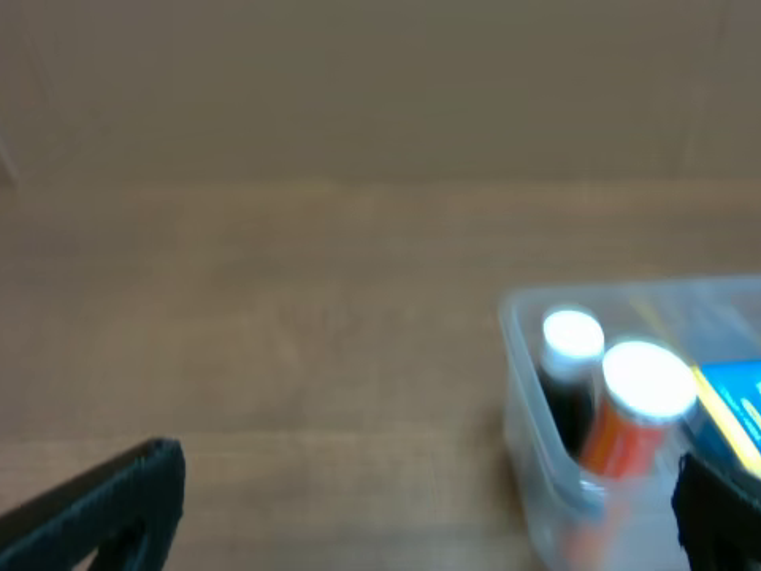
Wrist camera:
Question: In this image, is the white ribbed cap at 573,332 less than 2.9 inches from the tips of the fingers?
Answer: no

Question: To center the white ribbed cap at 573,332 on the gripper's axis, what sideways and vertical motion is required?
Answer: right by 2.7 inches, down by 2.2 inches

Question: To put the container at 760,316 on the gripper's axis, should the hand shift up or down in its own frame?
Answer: down

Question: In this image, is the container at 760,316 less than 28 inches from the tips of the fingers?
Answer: yes

